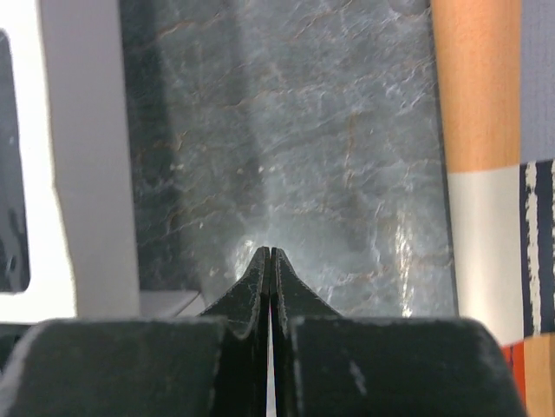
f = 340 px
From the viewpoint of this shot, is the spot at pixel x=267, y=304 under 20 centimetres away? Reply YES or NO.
YES
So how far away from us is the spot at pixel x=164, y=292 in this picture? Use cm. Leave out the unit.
24
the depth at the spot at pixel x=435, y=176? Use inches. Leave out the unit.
7
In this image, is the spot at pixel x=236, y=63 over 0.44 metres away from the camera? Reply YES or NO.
NO
